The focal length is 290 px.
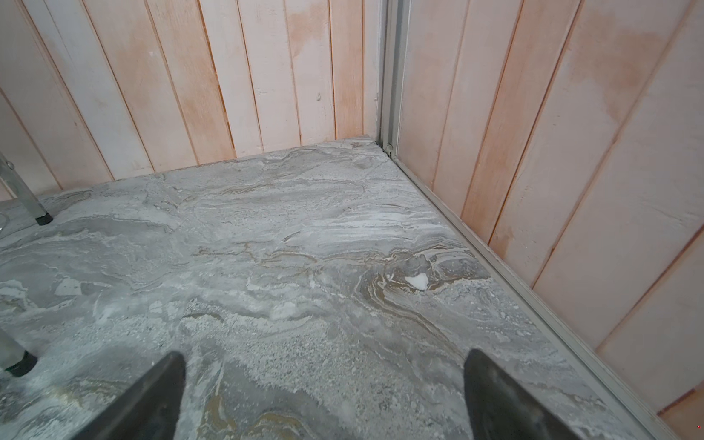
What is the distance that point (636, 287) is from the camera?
223 mm

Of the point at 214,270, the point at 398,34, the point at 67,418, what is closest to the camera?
the point at 67,418

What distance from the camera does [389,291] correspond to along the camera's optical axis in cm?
28.3

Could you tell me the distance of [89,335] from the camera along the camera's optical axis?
245mm

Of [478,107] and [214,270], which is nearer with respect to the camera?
[214,270]

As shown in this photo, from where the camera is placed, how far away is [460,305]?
273mm

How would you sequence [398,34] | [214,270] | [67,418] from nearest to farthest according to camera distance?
[67,418]
[214,270]
[398,34]

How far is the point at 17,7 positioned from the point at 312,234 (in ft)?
1.493

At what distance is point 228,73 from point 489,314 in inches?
17.72

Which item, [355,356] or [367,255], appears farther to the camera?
[367,255]

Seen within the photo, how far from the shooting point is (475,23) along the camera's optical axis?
30.8cm

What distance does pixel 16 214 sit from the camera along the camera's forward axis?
1.244 ft

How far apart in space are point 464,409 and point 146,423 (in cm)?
20.3

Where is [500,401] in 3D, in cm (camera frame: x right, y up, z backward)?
(3.9, -4.5, -8.3)

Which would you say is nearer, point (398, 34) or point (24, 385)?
point (24, 385)

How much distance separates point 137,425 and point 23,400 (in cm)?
25.8

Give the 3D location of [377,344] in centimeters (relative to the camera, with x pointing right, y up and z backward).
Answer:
(2.0, -9.6, -24.4)

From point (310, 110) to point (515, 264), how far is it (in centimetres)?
36.4

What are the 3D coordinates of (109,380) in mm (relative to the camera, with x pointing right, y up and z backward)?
(-195, -120, -218)

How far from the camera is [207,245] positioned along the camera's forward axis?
0.329m

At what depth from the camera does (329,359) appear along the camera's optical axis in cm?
23.4

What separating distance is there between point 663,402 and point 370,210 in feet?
0.902

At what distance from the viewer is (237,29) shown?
39.2cm
